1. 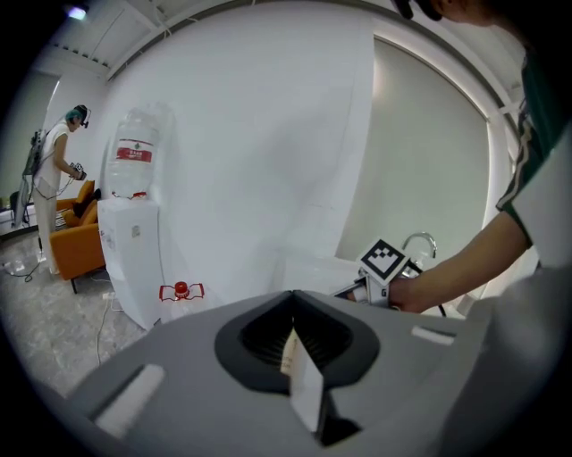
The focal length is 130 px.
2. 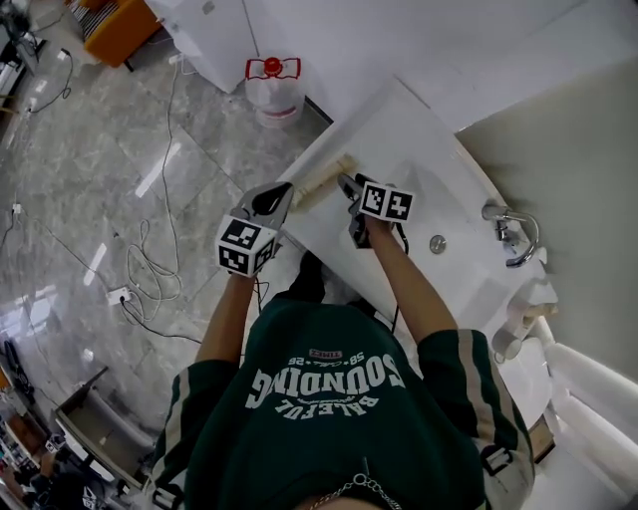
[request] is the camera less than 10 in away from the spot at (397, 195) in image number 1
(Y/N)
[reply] N.
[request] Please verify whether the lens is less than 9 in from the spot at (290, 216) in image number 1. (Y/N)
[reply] N.
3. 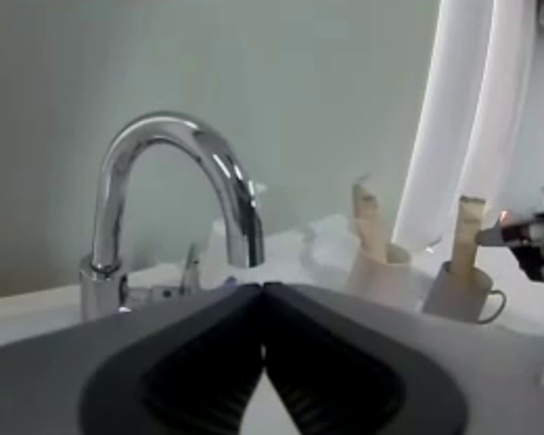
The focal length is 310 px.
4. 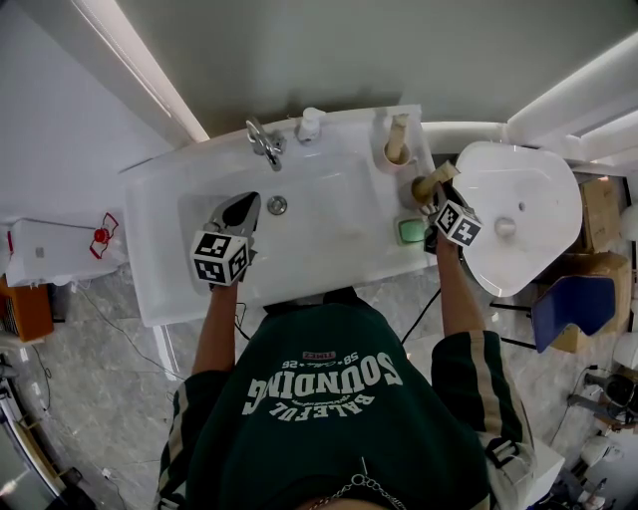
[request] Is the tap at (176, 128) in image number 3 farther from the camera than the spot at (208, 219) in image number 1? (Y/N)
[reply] N.
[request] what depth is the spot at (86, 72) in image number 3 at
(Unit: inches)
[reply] About 13.7 in.
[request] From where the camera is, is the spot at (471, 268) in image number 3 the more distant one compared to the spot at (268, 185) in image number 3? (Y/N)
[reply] N.
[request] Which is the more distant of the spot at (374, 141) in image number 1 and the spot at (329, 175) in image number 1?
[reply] The spot at (374, 141) in image number 1.
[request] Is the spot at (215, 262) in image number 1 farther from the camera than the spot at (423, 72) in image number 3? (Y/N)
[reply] N.
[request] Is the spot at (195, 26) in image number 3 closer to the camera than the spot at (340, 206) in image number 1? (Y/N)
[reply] Y.
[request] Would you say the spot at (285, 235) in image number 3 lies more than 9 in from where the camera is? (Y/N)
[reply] Y.
